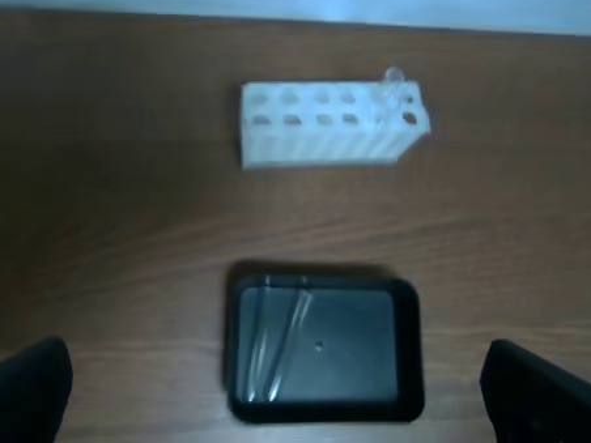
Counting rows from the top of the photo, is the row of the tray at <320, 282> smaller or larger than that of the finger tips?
The row number is smaller for the tray at <320, 282>.
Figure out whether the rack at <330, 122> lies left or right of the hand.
Hmm, right.
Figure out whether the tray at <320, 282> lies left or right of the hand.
Hmm, right.
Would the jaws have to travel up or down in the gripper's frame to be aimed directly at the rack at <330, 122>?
Move the gripper down.
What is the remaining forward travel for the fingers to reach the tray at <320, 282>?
0.300 metres ahead.
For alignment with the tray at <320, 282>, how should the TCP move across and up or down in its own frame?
Move the gripper 0.031 metres to the right and 0.198 metres down.
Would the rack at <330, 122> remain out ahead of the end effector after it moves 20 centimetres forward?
yes
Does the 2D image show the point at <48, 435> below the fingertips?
Yes.
